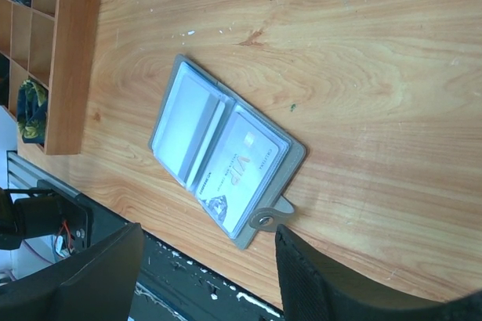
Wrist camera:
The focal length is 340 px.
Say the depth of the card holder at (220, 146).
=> 28.0 cm
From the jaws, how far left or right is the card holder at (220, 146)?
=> Right by 0.7 cm
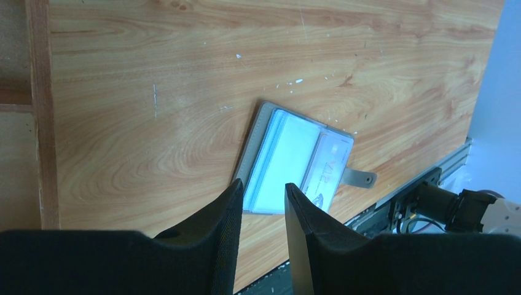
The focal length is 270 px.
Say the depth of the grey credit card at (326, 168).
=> 29.5 cm
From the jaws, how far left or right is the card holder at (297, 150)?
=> Right by 3.0 cm
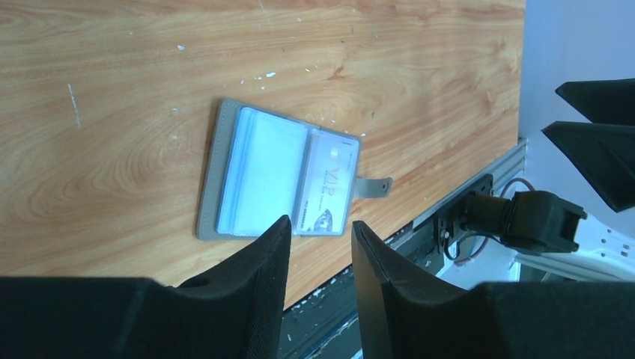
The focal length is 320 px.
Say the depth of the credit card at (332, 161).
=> 30.2 cm
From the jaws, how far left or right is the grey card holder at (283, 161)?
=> Left by 3.4 cm
